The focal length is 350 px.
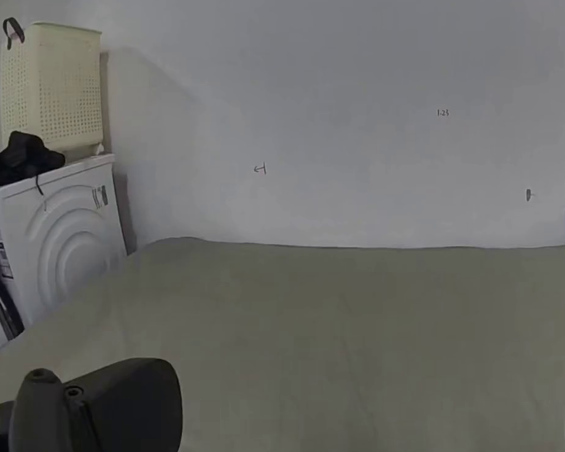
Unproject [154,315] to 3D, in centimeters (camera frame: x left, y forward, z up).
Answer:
(32.6, 83.1, -22.0)

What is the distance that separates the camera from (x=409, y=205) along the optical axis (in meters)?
1.143

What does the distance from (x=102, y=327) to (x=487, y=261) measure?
1.110 m

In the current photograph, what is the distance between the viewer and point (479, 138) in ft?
3.309

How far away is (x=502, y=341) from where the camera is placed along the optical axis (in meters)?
0.584

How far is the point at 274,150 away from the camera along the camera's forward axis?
122.0cm

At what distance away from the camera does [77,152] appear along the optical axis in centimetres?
120.4

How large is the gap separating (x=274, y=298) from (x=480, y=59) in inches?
38.96

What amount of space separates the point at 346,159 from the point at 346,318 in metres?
0.593

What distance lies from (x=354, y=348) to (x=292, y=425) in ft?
0.733

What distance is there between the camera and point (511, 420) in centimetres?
40.3

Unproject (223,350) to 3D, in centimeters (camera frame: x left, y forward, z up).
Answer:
(13.0, 69.2, -25.2)

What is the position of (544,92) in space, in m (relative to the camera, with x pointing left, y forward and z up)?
(-0.872, 0.888, 0.464)

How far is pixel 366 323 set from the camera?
73.3cm

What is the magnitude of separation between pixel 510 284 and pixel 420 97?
0.662 m

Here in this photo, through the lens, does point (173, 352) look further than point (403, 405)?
Yes

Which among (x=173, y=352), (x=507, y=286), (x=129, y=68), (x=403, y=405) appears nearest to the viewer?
(x=403, y=405)

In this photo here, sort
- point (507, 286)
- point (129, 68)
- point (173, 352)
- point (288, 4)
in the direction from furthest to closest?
point (129, 68)
point (288, 4)
point (507, 286)
point (173, 352)

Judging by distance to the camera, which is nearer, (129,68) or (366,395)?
(366,395)

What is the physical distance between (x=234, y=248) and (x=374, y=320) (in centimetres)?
63.7

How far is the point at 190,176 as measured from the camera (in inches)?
53.06

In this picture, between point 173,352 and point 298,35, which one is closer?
point 173,352

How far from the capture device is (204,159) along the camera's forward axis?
4.295 feet
